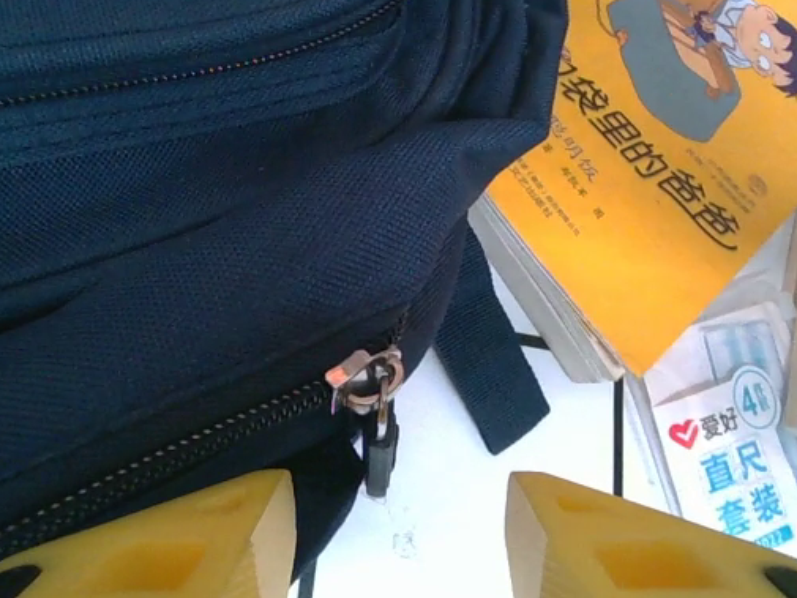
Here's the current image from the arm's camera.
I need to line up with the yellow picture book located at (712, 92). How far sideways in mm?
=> 120 mm right
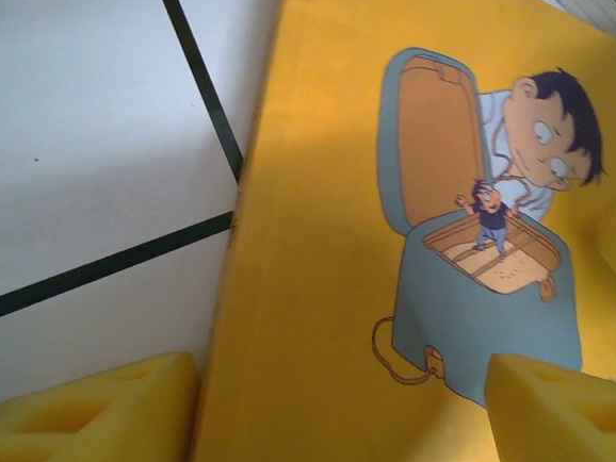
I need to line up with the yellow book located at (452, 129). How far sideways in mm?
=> 30 mm right
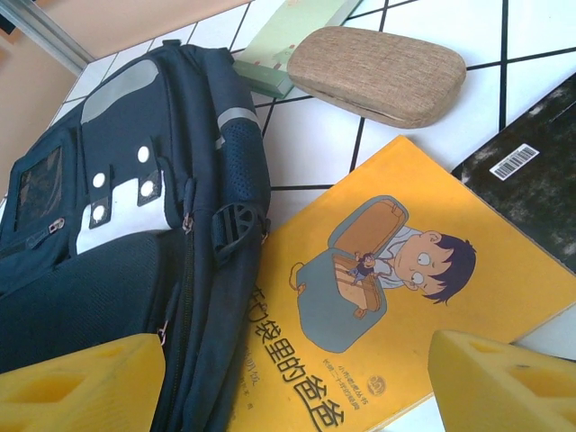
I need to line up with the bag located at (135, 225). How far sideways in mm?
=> 125 mm left
